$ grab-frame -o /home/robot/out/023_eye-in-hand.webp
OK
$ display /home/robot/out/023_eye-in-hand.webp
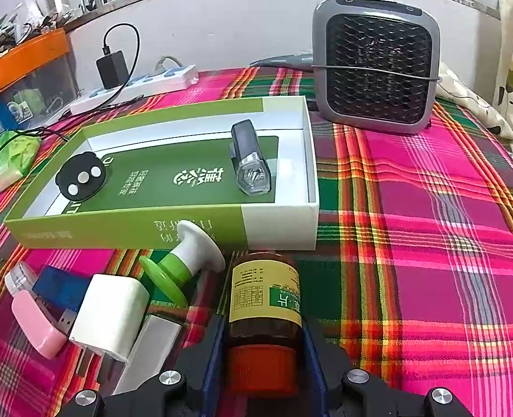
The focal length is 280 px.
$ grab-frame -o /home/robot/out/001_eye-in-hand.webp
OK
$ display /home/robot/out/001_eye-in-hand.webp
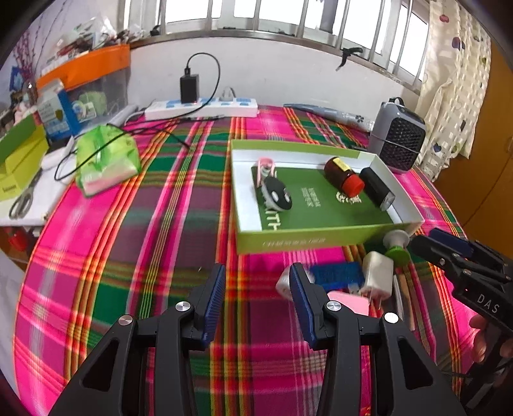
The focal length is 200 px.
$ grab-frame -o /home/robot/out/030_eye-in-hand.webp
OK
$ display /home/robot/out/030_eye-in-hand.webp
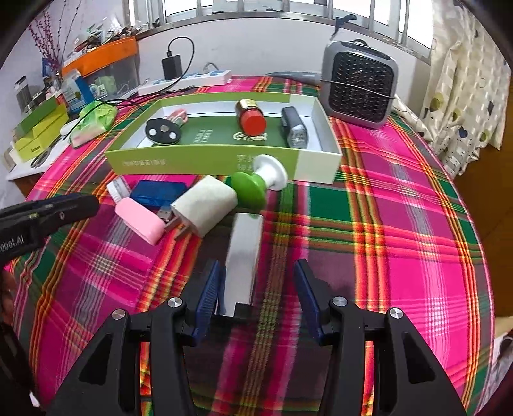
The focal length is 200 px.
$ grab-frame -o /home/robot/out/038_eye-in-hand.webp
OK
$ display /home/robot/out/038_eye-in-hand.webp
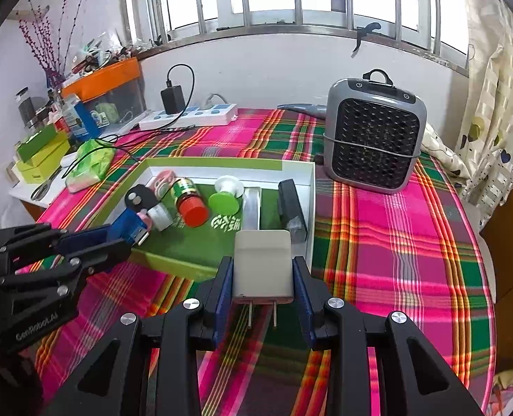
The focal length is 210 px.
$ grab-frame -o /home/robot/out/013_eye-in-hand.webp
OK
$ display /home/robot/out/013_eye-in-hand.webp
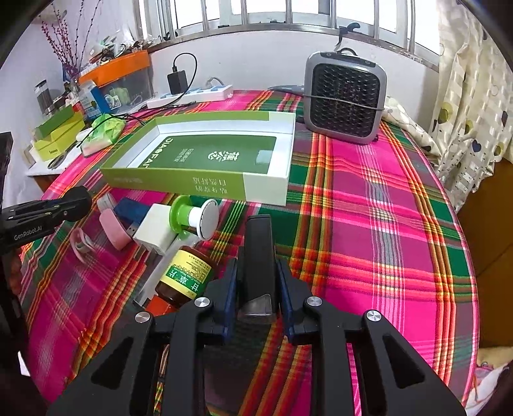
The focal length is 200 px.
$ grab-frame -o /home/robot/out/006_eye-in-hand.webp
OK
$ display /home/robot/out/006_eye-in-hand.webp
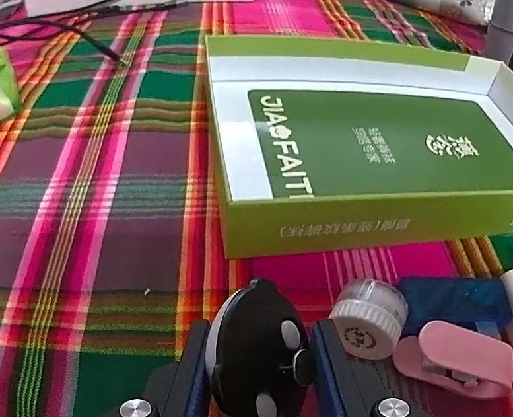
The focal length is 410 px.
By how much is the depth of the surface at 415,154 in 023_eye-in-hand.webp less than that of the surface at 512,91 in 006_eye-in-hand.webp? 4.3 cm
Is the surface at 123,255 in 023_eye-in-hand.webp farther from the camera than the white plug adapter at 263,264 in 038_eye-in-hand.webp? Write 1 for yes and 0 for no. 1
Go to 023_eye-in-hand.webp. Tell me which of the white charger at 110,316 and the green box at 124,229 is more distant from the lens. the green box
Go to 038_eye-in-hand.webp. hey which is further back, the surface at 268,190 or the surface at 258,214 the surface at 268,190
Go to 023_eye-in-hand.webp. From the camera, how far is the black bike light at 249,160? 18.0 cm
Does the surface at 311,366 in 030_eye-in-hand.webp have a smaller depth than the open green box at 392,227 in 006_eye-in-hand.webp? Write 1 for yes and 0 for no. 1
